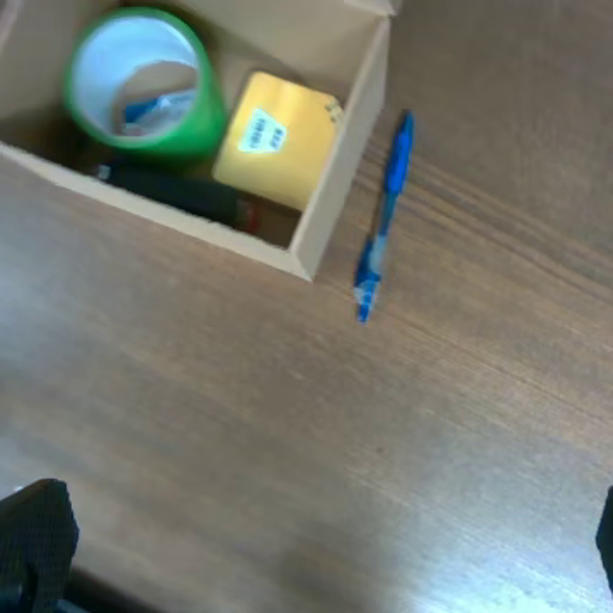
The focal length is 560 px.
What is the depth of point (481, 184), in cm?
37.5
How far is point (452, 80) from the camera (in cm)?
38.2
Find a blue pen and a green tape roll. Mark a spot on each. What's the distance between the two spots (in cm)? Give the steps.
Blue pen: at (368, 274), depth ≈ 36.5 cm
Green tape roll: at (137, 36), depth ≈ 35.5 cm
Difference across the image ≈ 21.5 cm
Depth difference = 36.5 - 35.5 = 1.0 cm
Total distance = √(difference across the image² + depth difference²) = √(21.5² + 1.0²) = 21.5 cm
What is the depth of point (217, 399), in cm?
37.0
